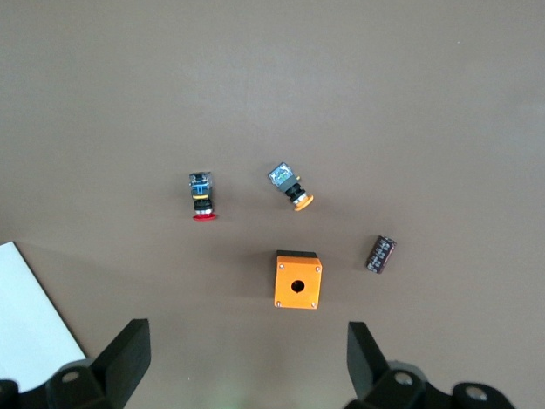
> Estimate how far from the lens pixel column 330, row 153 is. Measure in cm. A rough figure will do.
56
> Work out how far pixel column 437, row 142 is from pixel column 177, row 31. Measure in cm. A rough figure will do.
46
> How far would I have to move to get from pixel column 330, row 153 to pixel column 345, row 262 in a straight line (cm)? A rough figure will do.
20
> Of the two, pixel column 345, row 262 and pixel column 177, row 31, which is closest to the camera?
pixel column 177, row 31
